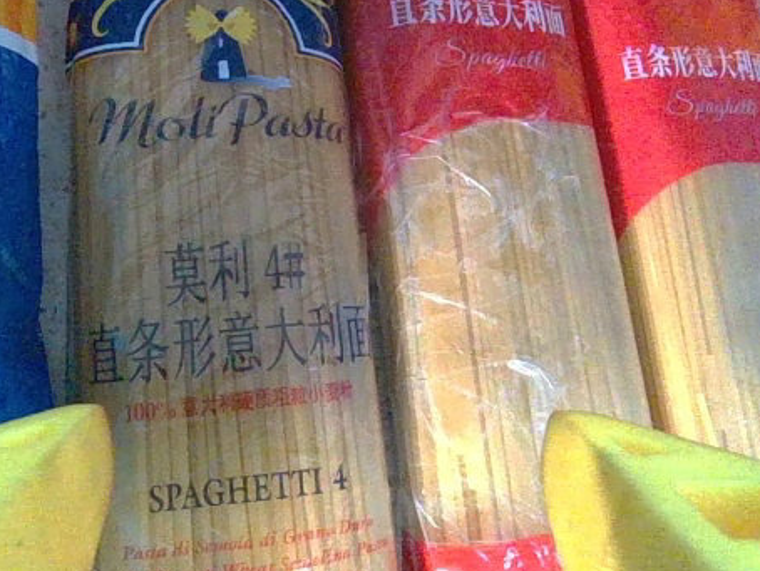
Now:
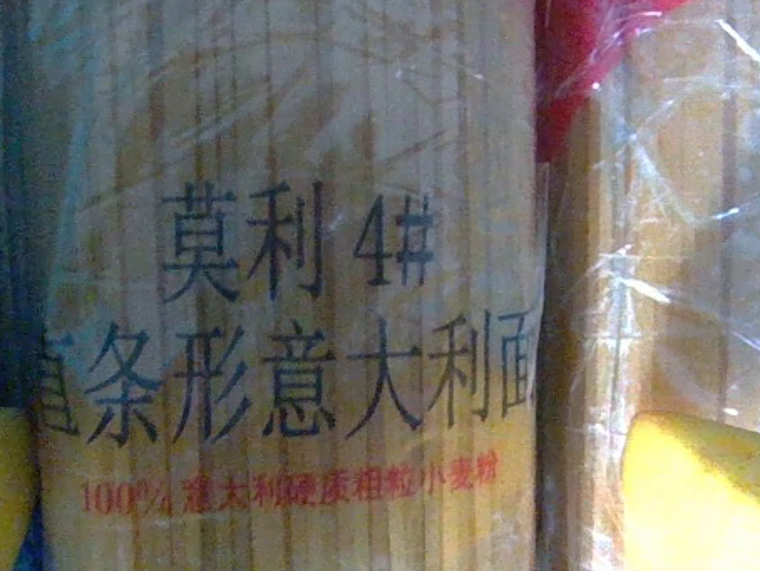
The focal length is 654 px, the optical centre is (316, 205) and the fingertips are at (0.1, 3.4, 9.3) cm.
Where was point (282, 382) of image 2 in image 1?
[231, 342]
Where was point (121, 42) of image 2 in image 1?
[142, 177]
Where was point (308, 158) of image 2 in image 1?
[239, 228]
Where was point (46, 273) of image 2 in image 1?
[104, 296]
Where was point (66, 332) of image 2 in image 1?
[115, 325]
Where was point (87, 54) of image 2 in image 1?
[125, 185]
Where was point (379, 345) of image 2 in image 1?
[281, 320]
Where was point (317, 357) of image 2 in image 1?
[249, 327]
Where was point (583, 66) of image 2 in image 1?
[378, 183]
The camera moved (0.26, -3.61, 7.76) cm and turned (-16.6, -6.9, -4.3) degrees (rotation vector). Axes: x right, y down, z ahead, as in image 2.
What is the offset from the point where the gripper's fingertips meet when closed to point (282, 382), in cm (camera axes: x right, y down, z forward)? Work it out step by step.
In image 1: (231, 342)
Lens distortion: small
Without the rotation = (231, 342) rotated by (16.6, 6.9, 4.3) degrees = (309, 146)
Disparity in y = 146 − 382 = -236 px
Pixels from centre = 146 − 205 = -59 px
Depth = (focal length × move down − pixels from centre × move ahead) / disparity = (654 × (-3.61) − (-59) × 7.76) / (-236) = (-2360.94 − (-457.84)) / (-236) = -1903.1 / (-236) = 8.1 cm
Right of the camera = (x − centre x) × depth / focal length = (282 − 316) × 8.1 / 654 = -0.4 cm
Down from the camera = (y − centre y) × depth / focal length = (382 − 205) × 8.1 / 654 = 2.2 cm
Offset = (right, down, depth) − fingertips = (-0.4, 2.2, 8.1) − (0.1, 3.4, 9.3) = (-0.5, -1.2, -1.2) cm
Between the fingers? maybe
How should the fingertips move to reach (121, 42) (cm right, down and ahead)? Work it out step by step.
In image 1: (142, 177)
Lens distortion: small
Without the rotation = (142, 177) rotated by (16.6, 6.9, 4.3) degrees = (227, -28)
Disparity in x = 227 − 121 = 106 px
Pixels from centre = 227 − 316 = -89 px
Depth = (focal length × move right − pixels from centre × move ahead) / disparity = (654 × 0.26 − (-89) × 7.76) / 106 = (170.04 − (-690.64)) / 106 = 860.68 / 106 = 8.1 cm
Right of the camera = (x − centre x) × depth / focal length = (121 − 316) × 8.1 / 654 = -2.4 cm
Down from the camera = (y − centre y) × depth / focal length = (42 − 205) × 8.1 / 654 = -2.0 cm
Offset = (right, down, depth) − fingertips = (-2.4, -2.0, 8.1) − (0.1, 3.4, 9.3) = (-2.5, -5.4, -1.2) cm
Between the fingers? no
